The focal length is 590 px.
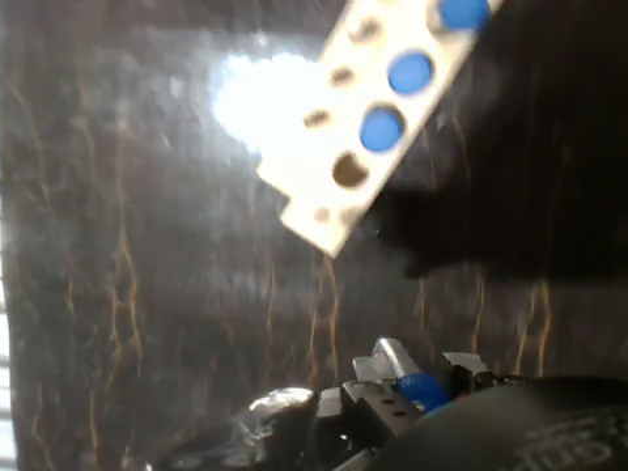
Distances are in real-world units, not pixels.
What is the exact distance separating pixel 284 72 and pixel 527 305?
0.23 m

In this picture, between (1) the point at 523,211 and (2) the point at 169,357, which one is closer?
(1) the point at 523,211

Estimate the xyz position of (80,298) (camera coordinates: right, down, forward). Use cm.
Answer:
(-17.1, 4.6, 43.4)

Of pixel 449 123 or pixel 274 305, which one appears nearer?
pixel 449 123

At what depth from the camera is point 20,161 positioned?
16.25 inches

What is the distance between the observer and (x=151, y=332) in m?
0.44

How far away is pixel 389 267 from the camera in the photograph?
41.1 centimetres

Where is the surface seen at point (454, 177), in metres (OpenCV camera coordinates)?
(0.093, -0.039, 0.394)

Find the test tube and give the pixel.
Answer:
(420, 387)

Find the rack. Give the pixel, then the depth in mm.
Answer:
(335, 196), 316 mm

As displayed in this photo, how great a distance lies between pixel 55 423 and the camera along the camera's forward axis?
0.46m

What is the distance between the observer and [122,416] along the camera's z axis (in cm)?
45.3

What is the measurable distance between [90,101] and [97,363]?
0.629 ft

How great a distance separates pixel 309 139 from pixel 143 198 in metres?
0.12

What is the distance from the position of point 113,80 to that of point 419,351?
28.0cm

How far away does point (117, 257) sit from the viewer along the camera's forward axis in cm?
42.4

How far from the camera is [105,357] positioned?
44.3 cm

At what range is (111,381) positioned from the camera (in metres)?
0.45

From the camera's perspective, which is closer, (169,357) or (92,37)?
(92,37)
